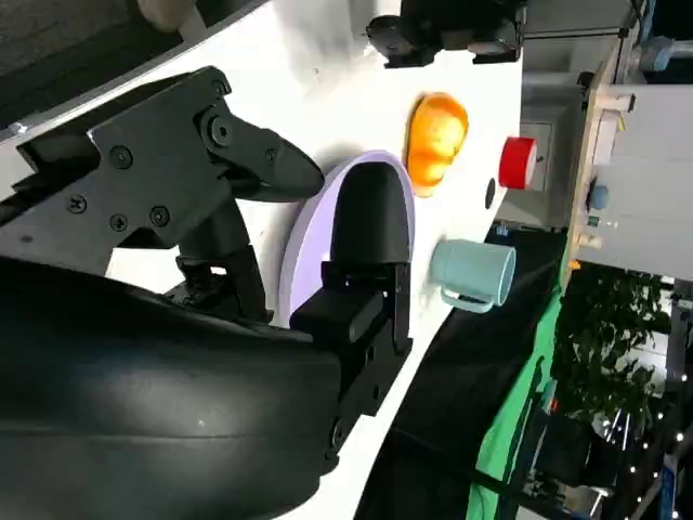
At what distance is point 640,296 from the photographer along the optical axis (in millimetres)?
3637

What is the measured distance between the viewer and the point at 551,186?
198.6cm

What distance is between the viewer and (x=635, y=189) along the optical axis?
1.990 m

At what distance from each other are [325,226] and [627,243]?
2.363m

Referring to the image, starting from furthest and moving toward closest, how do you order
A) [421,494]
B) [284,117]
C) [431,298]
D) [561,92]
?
[561,92] → [421,494] → [431,298] → [284,117]

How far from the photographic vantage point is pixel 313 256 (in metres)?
0.326

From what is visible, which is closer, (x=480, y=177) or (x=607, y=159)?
(x=480, y=177)

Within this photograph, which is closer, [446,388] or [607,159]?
[446,388]

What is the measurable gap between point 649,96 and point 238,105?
2.080 meters

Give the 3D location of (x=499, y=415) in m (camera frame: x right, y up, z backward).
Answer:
(0.321, -0.319, -0.887)

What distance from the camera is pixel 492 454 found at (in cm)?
87.8

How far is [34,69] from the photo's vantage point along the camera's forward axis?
2.485 feet

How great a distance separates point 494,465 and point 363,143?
82.1 cm

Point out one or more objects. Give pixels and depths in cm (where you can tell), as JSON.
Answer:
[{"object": "plate", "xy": [313, 237]}, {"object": "mug", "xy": [478, 273], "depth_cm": 54.7}, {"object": "red button", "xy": [520, 164], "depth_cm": 76.1}]

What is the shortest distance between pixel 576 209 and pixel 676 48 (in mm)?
894

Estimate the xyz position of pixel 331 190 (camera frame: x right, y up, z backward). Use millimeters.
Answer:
(-11, 53, -304)

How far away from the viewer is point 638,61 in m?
1.980

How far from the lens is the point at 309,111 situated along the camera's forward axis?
0.970ft
